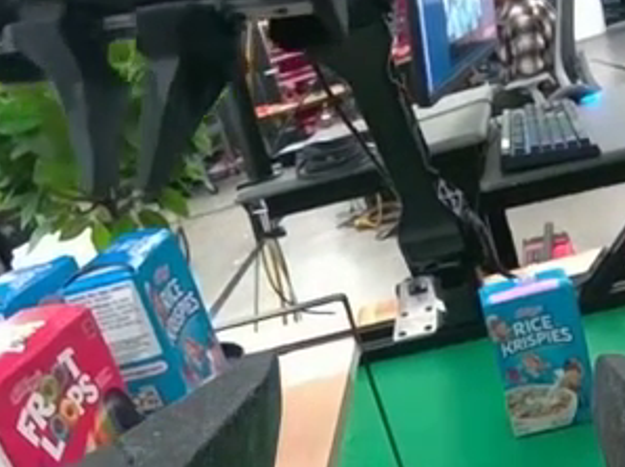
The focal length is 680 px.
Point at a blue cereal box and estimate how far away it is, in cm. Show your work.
Position in the image: (531, 313)
Endpoints: (522, 277), (559, 425)
Apparent size = sqrt((559 - 522)^2 + (425 - 277)^2) = 153 px
Real size ≈ 12.8 cm
Depth = focal length * real size / apparent size = 680 * 12.8 / 153 = 56.9 cm
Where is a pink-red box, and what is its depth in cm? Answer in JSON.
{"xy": [9, 413], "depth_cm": 23.3}
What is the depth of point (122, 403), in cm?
29.5
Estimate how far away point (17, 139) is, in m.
0.465
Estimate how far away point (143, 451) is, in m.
0.071
